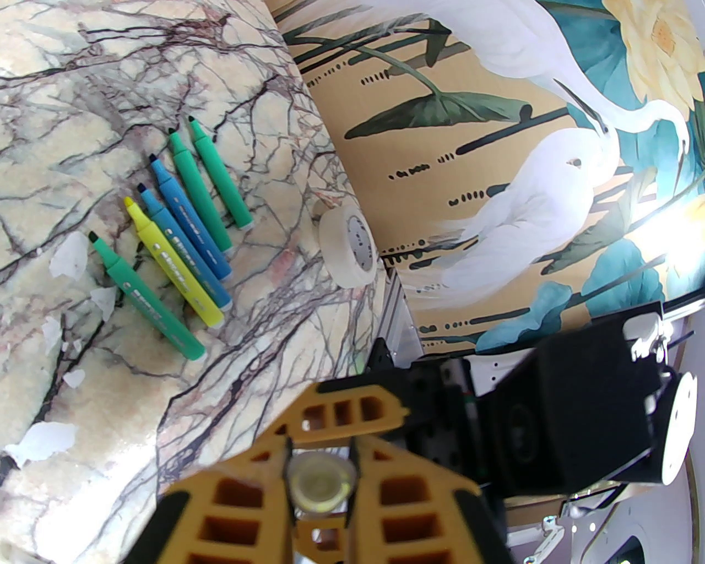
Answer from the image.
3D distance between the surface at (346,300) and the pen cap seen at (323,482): 45.6 cm.
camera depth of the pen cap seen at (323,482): 6.6 cm.
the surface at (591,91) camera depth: 46.6 cm.
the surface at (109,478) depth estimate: 16.9 cm.
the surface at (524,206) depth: 62.4 cm.
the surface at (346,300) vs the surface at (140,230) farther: The surface at (346,300).
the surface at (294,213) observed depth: 44.7 cm.
